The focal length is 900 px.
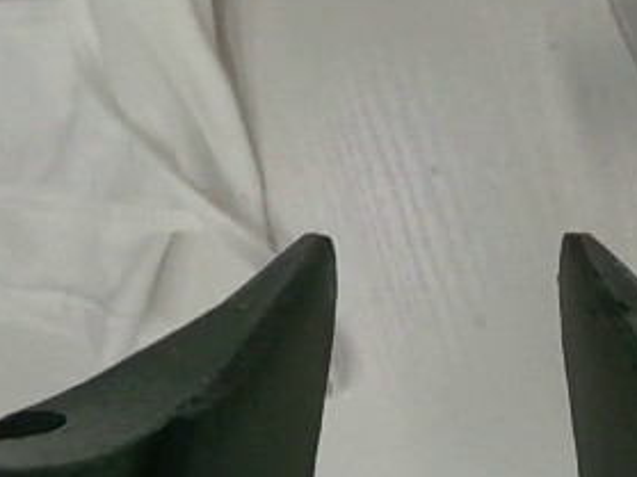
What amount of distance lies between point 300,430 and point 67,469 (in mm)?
66

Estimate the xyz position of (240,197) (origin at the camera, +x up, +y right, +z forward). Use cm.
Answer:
(1.3, -2.3, 27.8)

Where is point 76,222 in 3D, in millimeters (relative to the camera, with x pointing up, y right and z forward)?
(6, -80, 318)

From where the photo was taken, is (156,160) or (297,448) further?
(156,160)

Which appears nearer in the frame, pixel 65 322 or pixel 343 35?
pixel 343 35

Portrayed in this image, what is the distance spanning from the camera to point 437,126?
238 mm

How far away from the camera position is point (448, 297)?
0.26m

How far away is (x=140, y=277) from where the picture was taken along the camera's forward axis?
1.019 ft

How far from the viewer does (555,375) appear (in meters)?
0.25

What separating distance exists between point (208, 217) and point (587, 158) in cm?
12.2

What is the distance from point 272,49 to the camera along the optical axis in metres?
0.26

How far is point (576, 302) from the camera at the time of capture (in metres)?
0.13

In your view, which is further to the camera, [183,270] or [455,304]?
[183,270]

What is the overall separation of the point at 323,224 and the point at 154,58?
0.07 metres

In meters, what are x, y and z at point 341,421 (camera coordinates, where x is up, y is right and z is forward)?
(-0.056, 0.008, 0.291)

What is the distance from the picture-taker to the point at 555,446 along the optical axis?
254mm

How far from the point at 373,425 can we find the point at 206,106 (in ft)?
0.36

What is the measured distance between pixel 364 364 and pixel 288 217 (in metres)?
0.05

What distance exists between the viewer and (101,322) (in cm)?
32.9

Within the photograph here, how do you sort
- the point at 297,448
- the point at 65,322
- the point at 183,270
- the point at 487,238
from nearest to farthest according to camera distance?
1. the point at 297,448
2. the point at 487,238
3. the point at 183,270
4. the point at 65,322

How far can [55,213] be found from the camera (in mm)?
322

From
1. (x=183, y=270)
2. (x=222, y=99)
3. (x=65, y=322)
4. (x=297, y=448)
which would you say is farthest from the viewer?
(x=65, y=322)

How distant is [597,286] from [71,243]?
0.793 ft
